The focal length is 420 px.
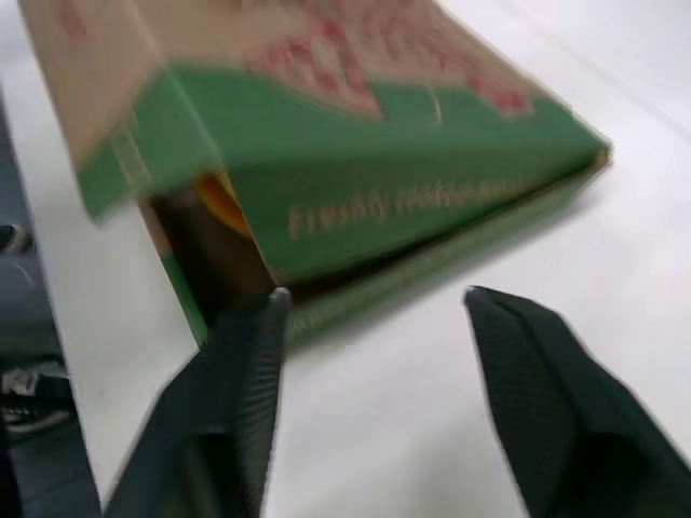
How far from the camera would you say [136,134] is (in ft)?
0.379

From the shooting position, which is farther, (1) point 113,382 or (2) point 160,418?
(1) point 113,382

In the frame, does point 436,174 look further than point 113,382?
No

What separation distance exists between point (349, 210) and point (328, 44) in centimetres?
7.7

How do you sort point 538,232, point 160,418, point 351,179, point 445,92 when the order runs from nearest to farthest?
point 160,418, point 351,179, point 445,92, point 538,232

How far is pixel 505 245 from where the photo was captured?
0.761 ft

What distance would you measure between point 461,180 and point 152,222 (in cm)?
13.7

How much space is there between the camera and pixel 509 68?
0.236 metres

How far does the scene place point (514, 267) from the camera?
0.225 metres

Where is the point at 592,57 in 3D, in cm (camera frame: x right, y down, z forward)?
(18.3, -15.2, 31.5)

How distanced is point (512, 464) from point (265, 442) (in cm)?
4.6

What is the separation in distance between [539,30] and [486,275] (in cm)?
23.0

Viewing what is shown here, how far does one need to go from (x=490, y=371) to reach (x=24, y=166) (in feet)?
0.989

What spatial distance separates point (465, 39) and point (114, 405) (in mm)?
267

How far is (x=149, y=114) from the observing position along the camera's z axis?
0.112 m

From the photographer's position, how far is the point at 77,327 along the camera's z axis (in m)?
0.213

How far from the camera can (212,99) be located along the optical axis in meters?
0.109

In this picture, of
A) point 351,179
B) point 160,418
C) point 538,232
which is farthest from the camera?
point 538,232

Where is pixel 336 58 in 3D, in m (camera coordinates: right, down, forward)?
(-0.004, -0.078, 0.163)

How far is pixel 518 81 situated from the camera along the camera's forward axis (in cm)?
22.9

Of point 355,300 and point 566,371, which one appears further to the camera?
point 355,300

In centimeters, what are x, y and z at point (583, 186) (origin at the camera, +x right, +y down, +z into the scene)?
(13.1, -4.1, 23.4)

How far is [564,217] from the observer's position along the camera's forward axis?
0.242m
